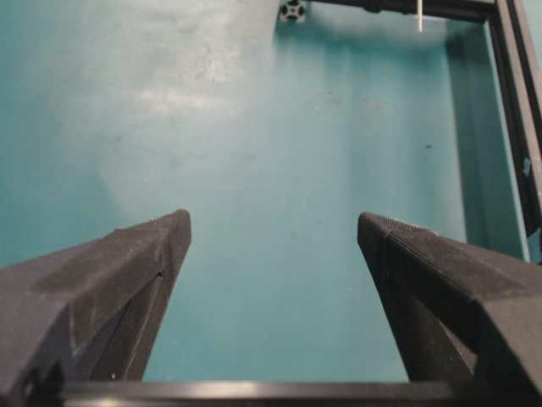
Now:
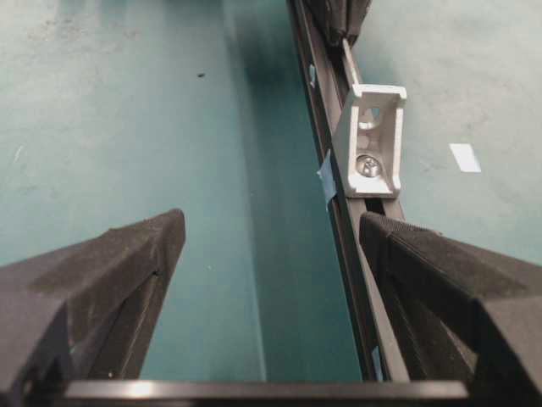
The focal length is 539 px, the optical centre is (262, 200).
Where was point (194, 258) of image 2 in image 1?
hidden
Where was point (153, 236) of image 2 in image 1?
on the gripper
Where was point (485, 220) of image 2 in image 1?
out of view
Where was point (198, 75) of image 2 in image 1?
[426, 146]
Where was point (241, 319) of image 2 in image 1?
hidden
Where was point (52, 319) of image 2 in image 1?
on the gripper
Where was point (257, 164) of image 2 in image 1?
[472, 224]
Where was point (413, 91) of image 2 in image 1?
out of view
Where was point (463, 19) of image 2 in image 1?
out of view
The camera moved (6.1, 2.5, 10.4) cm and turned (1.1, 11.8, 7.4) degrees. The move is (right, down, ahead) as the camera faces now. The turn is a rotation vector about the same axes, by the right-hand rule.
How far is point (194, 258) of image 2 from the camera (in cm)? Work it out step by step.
Same point in image 1: hidden, so can't triangulate
Depth ≈ 20.6 cm
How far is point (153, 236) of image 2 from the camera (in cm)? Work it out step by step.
Same point in image 1: it moves with the camera, so can't triangulate
Depth ≈ 13.6 cm
